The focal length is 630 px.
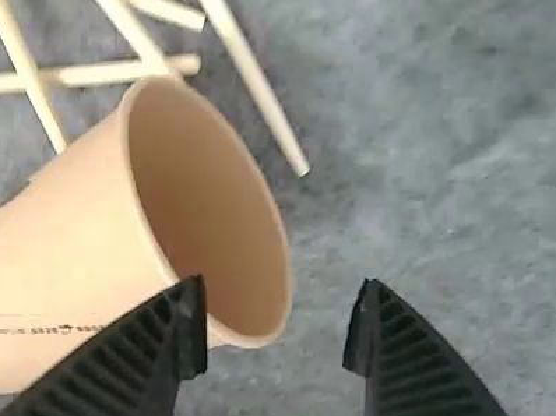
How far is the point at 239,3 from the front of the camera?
19.1cm

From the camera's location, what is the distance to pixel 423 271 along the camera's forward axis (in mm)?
223

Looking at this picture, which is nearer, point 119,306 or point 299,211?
point 119,306

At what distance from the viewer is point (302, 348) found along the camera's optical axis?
233 mm

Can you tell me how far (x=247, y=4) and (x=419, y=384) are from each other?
5.14 inches

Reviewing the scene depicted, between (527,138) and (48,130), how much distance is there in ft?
0.506

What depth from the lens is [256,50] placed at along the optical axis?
0.642ft

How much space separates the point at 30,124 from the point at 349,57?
0.343ft

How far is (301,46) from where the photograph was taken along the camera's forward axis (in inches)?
7.69

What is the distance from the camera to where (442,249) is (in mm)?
220

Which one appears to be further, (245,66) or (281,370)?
(281,370)

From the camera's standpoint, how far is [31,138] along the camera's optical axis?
202 mm

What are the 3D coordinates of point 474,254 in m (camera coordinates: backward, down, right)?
(-0.221, 0.016, 0.068)

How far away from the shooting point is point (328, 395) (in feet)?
0.788

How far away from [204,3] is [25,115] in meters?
0.068

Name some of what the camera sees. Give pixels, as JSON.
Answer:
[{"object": "tipped paper cup", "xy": [116, 243]}]

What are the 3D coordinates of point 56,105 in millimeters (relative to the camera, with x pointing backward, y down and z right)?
(-199, -33, -71)

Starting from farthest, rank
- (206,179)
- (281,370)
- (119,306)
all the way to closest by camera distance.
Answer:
(281,370) > (206,179) > (119,306)
